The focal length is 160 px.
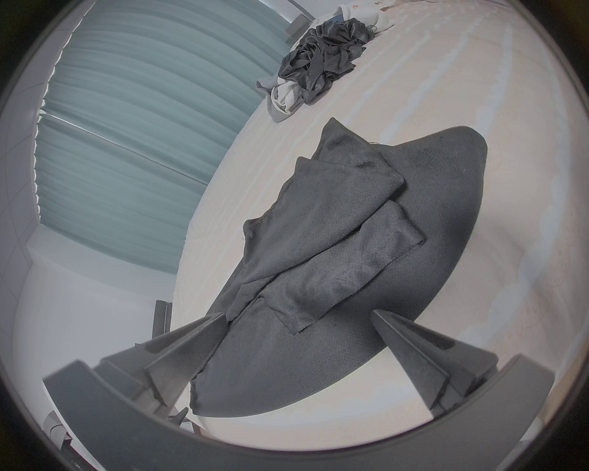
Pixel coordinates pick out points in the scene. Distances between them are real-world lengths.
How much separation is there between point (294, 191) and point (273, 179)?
0.108 meters

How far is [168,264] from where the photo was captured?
1953mm

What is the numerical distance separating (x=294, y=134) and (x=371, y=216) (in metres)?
0.254

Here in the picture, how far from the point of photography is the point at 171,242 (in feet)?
5.787

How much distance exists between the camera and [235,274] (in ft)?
0.777

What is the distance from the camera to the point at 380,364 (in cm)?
7.6

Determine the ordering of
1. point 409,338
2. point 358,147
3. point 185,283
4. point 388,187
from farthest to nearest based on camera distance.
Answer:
1. point 185,283
2. point 358,147
3. point 388,187
4. point 409,338

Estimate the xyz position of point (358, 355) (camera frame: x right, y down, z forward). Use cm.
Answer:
(4.1, 7.7, 8.3)

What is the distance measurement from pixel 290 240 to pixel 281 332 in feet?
0.280

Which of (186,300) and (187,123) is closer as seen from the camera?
(186,300)

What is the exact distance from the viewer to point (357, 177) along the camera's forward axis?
4.42 inches

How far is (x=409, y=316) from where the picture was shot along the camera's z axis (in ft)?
0.239

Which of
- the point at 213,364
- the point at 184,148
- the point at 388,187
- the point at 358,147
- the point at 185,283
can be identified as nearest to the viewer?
the point at 388,187

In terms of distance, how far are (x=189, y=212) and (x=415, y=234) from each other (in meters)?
2.008

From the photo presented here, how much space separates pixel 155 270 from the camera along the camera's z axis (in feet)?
6.283

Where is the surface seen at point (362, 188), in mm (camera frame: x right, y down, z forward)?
(49, -34, 106)

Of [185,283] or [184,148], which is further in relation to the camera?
[184,148]

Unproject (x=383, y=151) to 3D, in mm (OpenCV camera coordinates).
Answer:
(74, -70, 112)

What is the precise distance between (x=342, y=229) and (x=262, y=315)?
0.120 metres

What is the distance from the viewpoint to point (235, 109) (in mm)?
1115

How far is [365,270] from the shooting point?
0.097 m

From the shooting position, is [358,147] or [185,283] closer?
[358,147]

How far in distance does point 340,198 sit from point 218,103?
5.176ft
